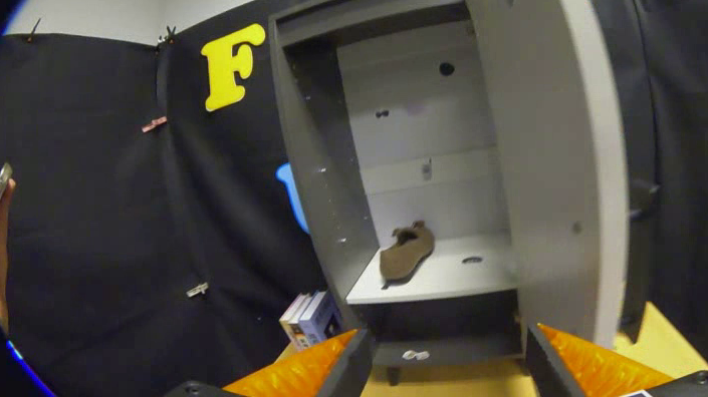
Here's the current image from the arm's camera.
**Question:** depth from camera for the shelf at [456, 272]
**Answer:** 608mm.

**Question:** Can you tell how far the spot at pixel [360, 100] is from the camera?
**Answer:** 795mm.

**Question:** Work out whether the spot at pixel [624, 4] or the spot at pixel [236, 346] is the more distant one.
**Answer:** The spot at pixel [236, 346].

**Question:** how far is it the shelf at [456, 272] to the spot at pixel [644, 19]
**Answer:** 1221mm.

